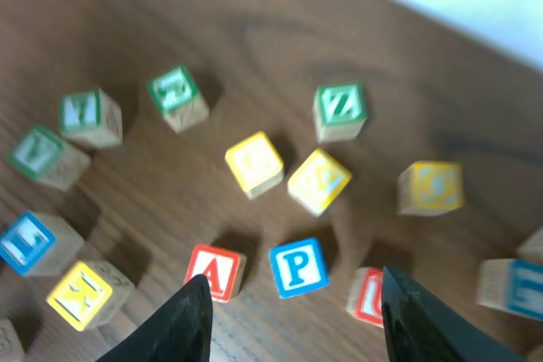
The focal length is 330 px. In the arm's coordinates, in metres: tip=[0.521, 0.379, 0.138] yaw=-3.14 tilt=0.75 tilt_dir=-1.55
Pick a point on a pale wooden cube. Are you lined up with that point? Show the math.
Pale wooden cube: at (52, 162)
Going straight down, the gripper lands at: (290, 293)
Gap right in the image: about -0.163 m
Gap up in the image: about 0.083 m
Image right, in the arm's axes = (cos(yaw), sin(yaw)) = (cos(-3.14), sin(-3.14)) = (-1.000, -0.002)
Image up, in the arm's axes = (-sin(yaw), cos(yaw)) = (0.002, -1.000)
Move = gap right * image right + gap up * image up = -0.163 * (-1.000, -0.002) + 0.083 * (0.002, -1.000) = (0.163, -0.083) m
Goal = tip + move = (0.521, 0.379) + (0.163, -0.083) = (0.684, 0.296) m
Distance to move = sqrt(0.163^2 + (-0.083)^2) = 0.183 m
Lined up (within 0.02 m)? 0.183 >= 0.02, so no
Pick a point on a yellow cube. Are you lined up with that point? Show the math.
Yellow cube: at (253, 160)
Going straight down, the gripper lands at: (290, 293)
Gap right in the image: about -0.025 m
Gap up in the image: about 0.083 m
Image right, in the arm's axes = (cos(yaw), sin(yaw)) = (cos(-3.14), sin(-3.14)) = (-1.000, -0.002)
Image up, in the arm's axes = (-sin(yaw), cos(yaw)) = (0.002, -1.000)
Move = gap right * image right + gap up * image up = -0.025 * (-1.000, -0.002) + 0.083 * (0.002, -1.000) = (0.025, -0.083) m
Goal = tip + move = (0.521, 0.379) + (0.025, -0.083) = (0.546, 0.296) m
Distance to move = sqrt(0.025^2 + (-0.083)^2) = 0.087 m
Lined up (within 0.02 m)? 0.087 >= 0.02, so no
